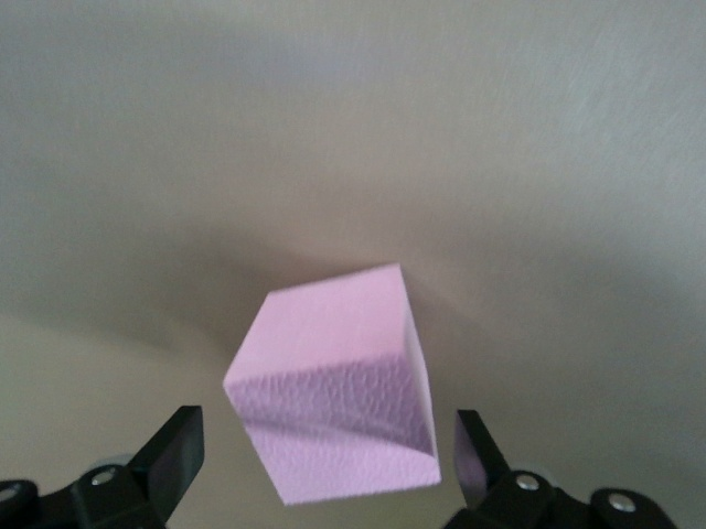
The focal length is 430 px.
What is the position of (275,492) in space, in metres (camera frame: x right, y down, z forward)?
(-0.046, 0.127, 0.242)

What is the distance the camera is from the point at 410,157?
162 mm

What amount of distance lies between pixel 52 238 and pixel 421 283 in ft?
0.528

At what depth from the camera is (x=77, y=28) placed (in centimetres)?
15.0

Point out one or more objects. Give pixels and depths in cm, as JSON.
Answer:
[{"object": "pink block", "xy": [337, 386], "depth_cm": 12.9}]

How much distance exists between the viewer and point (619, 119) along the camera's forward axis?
0.500 ft

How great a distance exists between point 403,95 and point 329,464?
132mm

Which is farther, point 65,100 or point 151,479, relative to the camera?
point 65,100

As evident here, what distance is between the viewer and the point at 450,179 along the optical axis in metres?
0.164

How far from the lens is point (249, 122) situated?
160 millimetres

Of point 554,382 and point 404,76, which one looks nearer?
point 404,76

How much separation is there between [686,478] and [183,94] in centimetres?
29.9

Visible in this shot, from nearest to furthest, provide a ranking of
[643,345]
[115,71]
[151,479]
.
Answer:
[151,479]
[115,71]
[643,345]

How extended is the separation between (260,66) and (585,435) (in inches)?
8.83

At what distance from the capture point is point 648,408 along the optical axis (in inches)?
8.02

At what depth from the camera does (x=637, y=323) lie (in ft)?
0.608

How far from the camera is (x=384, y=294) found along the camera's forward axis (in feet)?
0.521

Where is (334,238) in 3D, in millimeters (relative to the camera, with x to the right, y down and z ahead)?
(-9, -13, 177)
